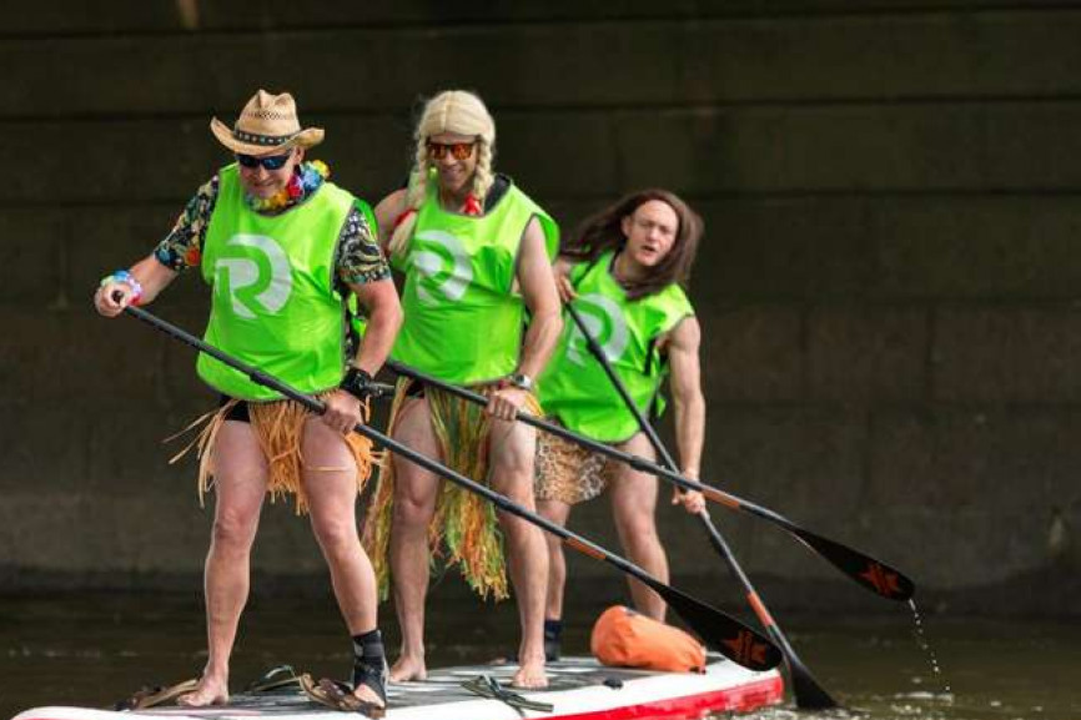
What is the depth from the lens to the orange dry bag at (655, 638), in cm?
2254.7
